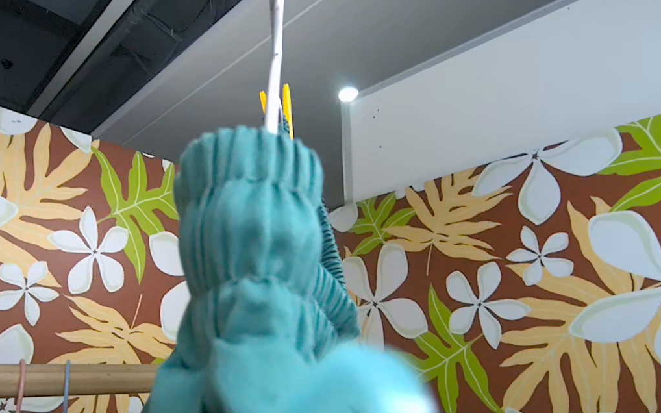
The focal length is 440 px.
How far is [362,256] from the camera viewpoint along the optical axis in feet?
3.63

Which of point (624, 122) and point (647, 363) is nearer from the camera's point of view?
point (647, 363)

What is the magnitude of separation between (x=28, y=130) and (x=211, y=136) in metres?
0.72

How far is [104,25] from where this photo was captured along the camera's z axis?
2043 mm

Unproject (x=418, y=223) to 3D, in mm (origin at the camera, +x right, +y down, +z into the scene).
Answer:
(177, 38, 1028)

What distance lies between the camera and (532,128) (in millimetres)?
931

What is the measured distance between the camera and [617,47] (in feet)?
2.94

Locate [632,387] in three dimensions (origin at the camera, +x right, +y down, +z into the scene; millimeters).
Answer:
(427, 254, 753)

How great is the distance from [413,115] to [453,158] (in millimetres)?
157

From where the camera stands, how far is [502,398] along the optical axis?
2.793 ft

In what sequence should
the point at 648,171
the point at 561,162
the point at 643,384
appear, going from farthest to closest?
the point at 561,162, the point at 648,171, the point at 643,384

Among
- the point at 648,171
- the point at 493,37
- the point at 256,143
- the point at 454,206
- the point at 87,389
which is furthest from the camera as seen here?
the point at 493,37

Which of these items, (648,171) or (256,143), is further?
(648,171)

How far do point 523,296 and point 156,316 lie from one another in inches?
26.14

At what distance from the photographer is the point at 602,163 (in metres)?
0.84

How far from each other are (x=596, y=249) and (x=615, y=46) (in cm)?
33.3

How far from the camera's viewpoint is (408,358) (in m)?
0.98

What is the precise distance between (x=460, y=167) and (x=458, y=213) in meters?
0.09

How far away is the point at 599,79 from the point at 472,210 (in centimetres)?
27.8

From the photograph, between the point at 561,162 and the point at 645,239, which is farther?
the point at 561,162

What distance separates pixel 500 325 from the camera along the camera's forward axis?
2.886 feet

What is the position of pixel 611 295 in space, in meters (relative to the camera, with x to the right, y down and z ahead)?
(0.416, 0.134, 0.793)

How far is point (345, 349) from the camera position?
0.203ft
